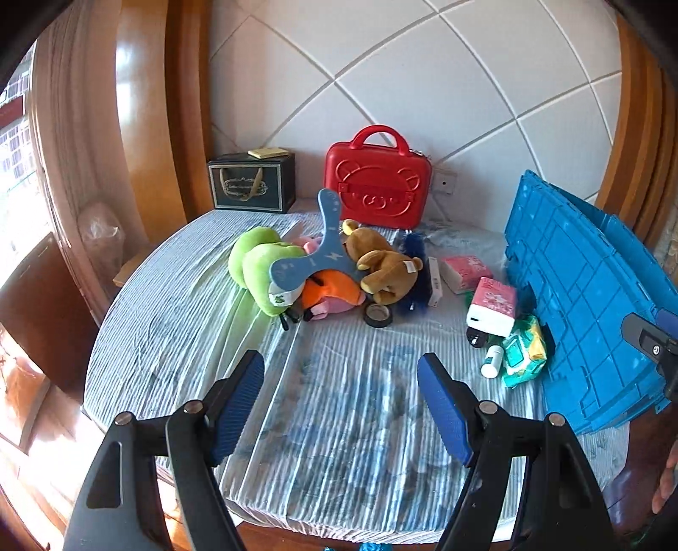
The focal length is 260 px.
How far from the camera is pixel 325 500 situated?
0.820 feet

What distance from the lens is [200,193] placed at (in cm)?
80.4

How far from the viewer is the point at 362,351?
1.419ft

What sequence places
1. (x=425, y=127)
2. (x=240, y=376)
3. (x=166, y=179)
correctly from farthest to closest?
(x=166, y=179) > (x=425, y=127) > (x=240, y=376)

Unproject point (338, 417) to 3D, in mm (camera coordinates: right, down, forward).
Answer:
(1, 188, 344)

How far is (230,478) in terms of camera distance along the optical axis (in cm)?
25.6

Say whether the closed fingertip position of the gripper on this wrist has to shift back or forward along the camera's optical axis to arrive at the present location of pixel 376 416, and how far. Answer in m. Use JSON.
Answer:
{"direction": "forward", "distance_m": 0.217}

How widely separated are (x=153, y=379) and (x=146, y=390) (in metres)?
0.026

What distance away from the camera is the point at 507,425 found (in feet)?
0.202

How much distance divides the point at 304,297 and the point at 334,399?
184 mm

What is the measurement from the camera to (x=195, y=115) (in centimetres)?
61.2

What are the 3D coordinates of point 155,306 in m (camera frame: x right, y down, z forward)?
(-0.401, 0.043, 0.469)

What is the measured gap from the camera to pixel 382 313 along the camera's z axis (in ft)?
1.595

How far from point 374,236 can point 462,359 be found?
0.944 feet

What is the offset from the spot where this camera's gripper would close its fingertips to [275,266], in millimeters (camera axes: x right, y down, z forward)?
(-91, -64, 241)

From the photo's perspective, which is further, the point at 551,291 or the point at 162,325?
the point at 162,325

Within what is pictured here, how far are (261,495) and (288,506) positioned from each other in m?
0.038

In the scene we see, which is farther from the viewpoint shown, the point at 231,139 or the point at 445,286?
the point at 231,139

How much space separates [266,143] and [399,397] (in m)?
0.835

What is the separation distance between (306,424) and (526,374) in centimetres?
35.4

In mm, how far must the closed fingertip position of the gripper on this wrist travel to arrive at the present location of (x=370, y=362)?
305

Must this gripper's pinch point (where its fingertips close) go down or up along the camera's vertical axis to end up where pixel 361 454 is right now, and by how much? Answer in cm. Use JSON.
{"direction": "down", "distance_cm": 19.5}

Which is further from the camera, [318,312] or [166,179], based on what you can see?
[166,179]

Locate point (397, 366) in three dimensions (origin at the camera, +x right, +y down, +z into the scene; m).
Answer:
(0.099, 0.132, 0.412)

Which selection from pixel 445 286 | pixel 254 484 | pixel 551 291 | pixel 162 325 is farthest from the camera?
pixel 445 286

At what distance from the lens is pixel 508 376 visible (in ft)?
1.225

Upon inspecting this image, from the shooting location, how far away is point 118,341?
389 mm
